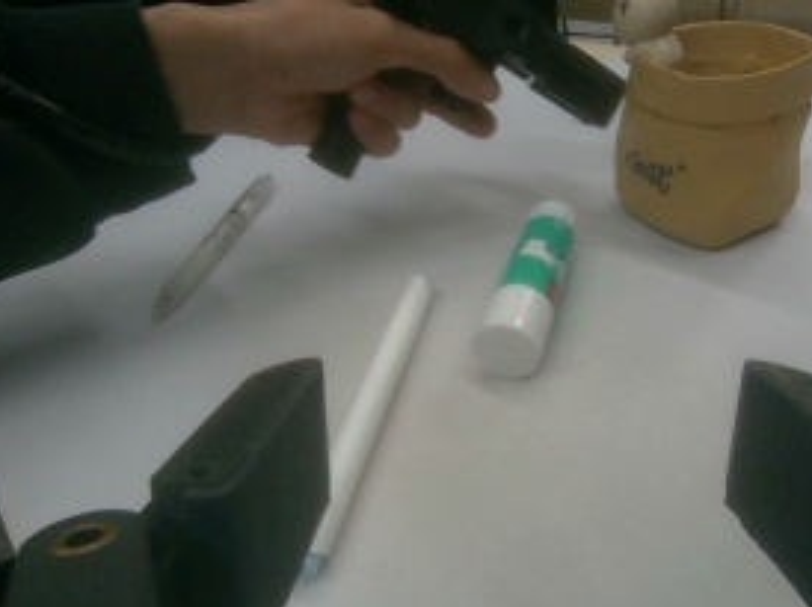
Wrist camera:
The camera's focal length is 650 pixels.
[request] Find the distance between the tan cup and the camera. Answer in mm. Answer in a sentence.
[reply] That's 250 millimetres.
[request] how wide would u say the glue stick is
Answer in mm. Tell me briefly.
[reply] 23 millimetres or so.
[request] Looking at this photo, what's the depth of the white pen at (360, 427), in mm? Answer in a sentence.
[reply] I'd estimate 223 millimetres.
